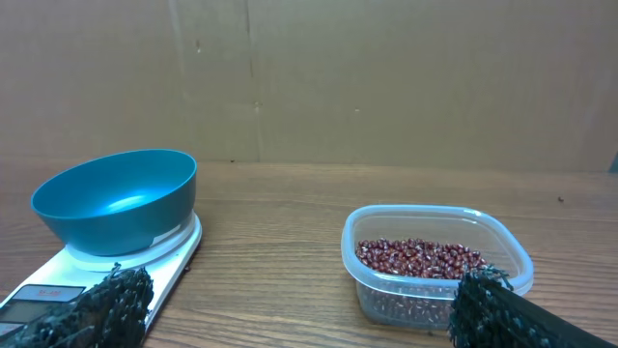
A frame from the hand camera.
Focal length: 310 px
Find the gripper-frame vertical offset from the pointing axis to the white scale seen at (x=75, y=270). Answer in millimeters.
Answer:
164 millimeters down
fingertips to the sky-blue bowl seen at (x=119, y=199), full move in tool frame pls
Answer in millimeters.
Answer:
254 millimeters to the left, 137 millimeters down, 294 millimeters forward
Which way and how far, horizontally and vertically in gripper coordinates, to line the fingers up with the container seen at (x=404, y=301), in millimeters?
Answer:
79 millimeters to the right, 129 millimeters down
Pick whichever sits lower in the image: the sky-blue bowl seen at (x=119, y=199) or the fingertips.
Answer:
the fingertips
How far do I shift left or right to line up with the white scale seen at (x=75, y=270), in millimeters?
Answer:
250 millimeters to the left
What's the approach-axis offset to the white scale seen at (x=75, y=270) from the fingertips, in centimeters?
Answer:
~18.8 centimeters
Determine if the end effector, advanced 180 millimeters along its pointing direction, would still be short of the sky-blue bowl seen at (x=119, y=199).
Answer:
yes
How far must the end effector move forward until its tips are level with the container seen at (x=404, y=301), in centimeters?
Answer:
~11.7 centimeters
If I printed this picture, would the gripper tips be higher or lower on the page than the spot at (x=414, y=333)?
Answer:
higher
